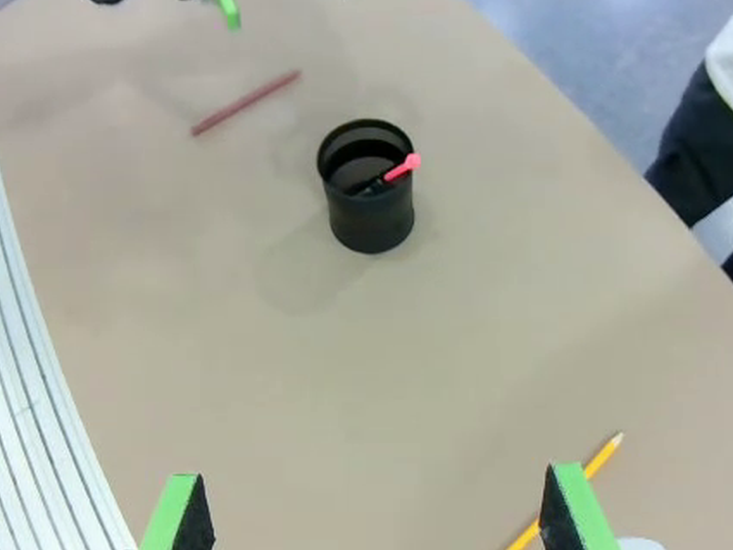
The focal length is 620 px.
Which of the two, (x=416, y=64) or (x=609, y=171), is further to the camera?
(x=416, y=64)

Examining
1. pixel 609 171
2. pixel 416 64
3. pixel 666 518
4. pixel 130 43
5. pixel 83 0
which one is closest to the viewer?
pixel 666 518

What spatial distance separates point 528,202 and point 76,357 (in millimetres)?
470

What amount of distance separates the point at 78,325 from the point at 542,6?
1.986 m

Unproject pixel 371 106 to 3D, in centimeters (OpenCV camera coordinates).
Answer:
(0.6, -18.4, 66.5)

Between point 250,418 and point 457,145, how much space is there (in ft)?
1.117

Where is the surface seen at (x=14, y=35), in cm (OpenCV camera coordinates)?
(-52.5, -36.7, 79.1)

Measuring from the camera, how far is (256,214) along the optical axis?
61.7cm

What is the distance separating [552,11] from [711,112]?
4.553 feet

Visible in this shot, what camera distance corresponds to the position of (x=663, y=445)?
1.607 ft

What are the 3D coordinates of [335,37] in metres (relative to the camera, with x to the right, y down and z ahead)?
(-0.037, -0.286, 0.716)

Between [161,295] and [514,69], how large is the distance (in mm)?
455

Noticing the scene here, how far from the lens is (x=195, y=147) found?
66.1cm

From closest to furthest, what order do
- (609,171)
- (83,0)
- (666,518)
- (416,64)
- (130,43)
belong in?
(666,518)
(609,171)
(416,64)
(130,43)
(83,0)

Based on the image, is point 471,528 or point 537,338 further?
point 537,338

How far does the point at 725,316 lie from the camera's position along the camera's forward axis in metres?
0.534

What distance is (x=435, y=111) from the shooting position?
65.6cm

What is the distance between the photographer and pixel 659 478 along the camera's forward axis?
0.478 meters

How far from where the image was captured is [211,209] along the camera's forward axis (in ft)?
2.050

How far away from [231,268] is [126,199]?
6.15 inches

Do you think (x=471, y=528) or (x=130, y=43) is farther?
(x=130, y=43)

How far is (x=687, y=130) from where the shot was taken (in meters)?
0.894

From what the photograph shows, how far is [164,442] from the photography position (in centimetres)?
52.6
